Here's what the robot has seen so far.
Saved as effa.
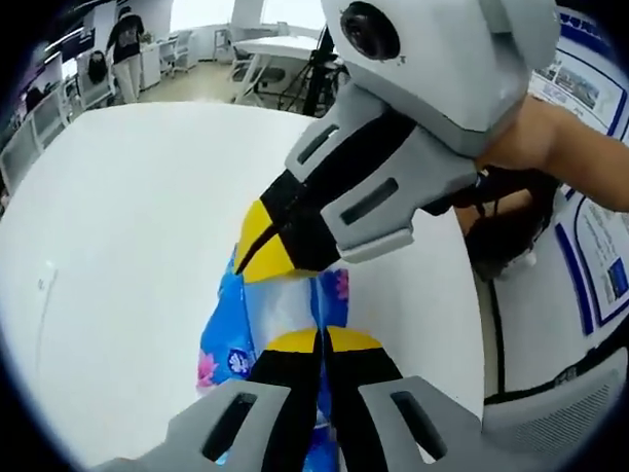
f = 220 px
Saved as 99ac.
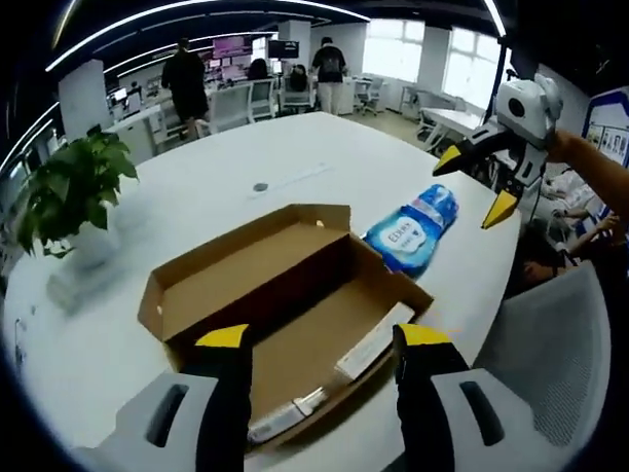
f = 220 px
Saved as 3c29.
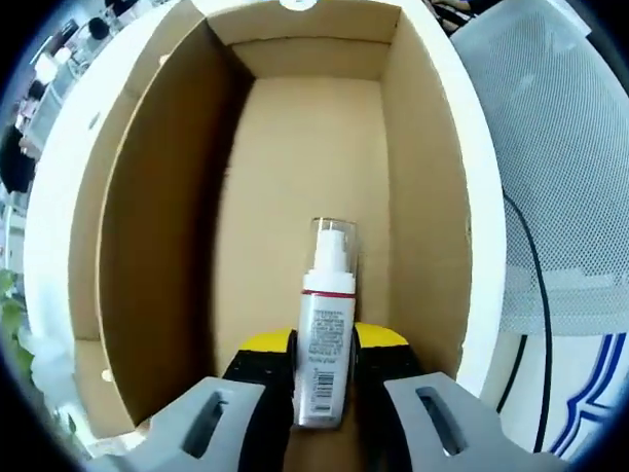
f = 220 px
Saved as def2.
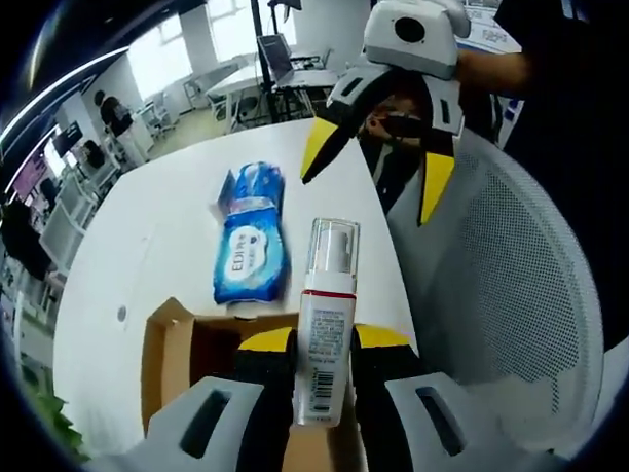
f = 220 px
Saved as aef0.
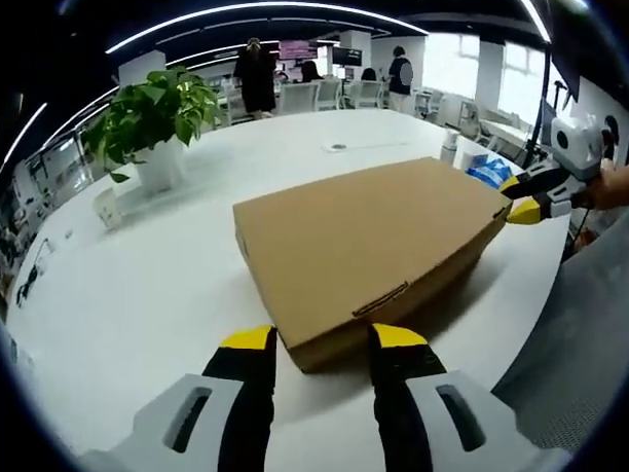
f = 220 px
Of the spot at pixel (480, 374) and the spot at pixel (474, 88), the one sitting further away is the spot at pixel (474, 88).
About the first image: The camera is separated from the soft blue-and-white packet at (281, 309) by 11.9 cm.
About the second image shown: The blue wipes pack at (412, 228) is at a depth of 39.9 cm.
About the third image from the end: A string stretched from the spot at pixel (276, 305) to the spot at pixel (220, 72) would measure 19.6 cm.
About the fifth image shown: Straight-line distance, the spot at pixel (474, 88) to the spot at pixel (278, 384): 569.3 cm.
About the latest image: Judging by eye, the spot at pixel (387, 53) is 447.0 cm from the camera.
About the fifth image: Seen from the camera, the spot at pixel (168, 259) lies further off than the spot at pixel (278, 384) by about 11.5 cm.
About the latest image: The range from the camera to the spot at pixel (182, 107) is 38.5 cm.
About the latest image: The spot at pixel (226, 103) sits 240.3 cm from the camera.
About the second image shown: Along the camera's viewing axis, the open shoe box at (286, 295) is 28.2 cm out.
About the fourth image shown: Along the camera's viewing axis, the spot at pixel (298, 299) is 32.6 cm out.
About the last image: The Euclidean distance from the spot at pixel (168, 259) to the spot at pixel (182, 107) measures 37.3 cm.
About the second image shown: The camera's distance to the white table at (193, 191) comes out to 53.2 cm.
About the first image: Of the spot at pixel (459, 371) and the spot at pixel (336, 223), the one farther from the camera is the spot at pixel (459, 371).
